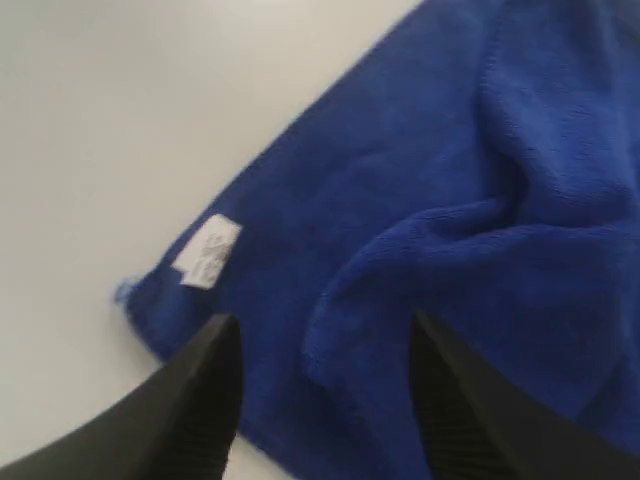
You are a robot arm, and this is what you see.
How long is the white label, as best you can tell? No need to be exact. Answer in a sentence.
Answer: In the real world, the longest dimension of the white label is about 0.03 metres.
width of the white label? No need to be exact. Tell me briefly.
Answer: The breadth of the white label is about 0.02 metres.
What distance separates the white label from the camera? No need to be exact. Answer in a sentence.
Answer: The distance from the camera to the white label comes out to 0.20 metres.
